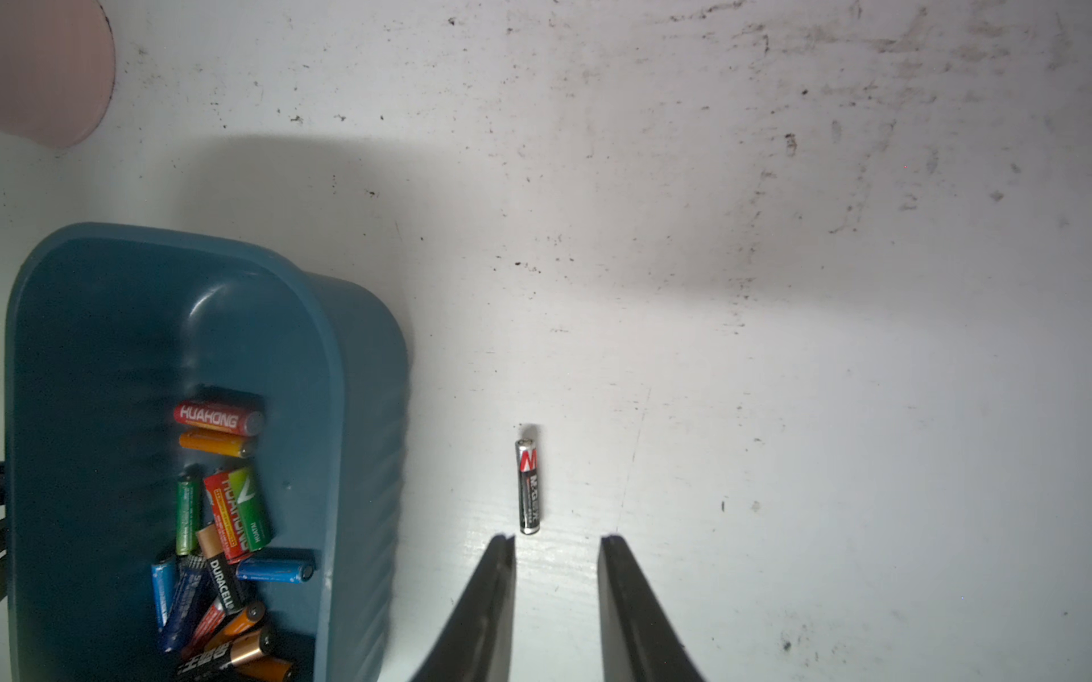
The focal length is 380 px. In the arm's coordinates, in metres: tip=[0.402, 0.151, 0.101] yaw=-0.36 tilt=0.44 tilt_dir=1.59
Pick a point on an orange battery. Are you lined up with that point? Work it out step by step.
Orange battery: at (199, 439)
Where the gripper would land: (581, 440)
Error right in the image ≈ -0.215 m
Error up in the image ≈ -0.009 m
Image right, in the arm's axes = (cos(yaw), sin(yaw)) = (cos(-0.36), sin(-0.36)) = (0.936, -0.352)
Image up, in the arm's axes = (-sin(yaw), cos(yaw)) = (0.352, 0.936)
Move = error right * image right + error up * image up = -0.215 * (0.936, -0.352) + (-0.009) * (0.352, 0.936) = (-0.204, 0.067) m
New position = tip + move = (0.402, 0.151) + (-0.204, 0.067) = (0.198, 0.218) m
Distance to move = sqrt((-0.204)^2 + 0.067^2) = 0.215 m
Lined up (within 0.02 m)? 0.215 >= 0.02, so no
